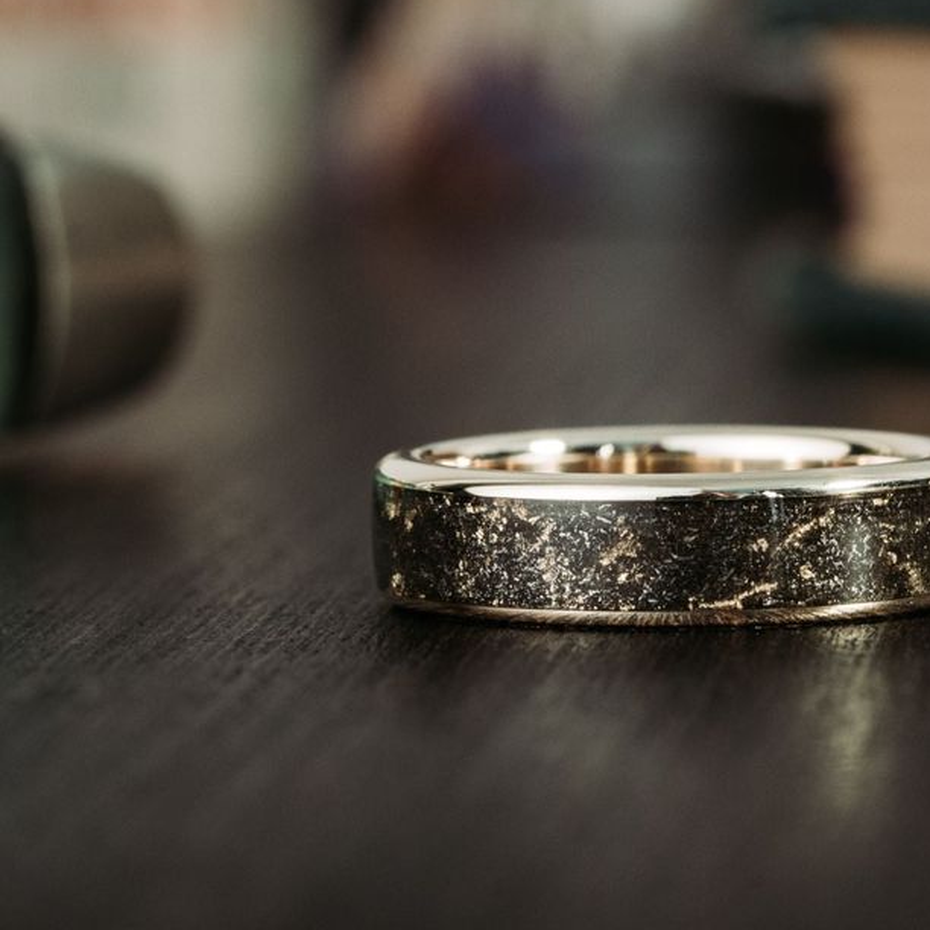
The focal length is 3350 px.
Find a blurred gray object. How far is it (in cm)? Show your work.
Position in the image: (94, 280)
Endpoints: (94, 404), (98, 161)
Size in pixels = √((98 − 94)² + (404 − 161)²) = 243 px
Real size ≈ 1.3 cm
Depth = focal length × real size / size in pixels = 3350 × 1.3 / 243 = 17.9 cm
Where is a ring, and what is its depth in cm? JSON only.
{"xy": [680, 526], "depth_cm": 12.9}
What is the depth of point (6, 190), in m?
0.177
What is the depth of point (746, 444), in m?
0.148
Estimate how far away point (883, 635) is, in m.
0.129
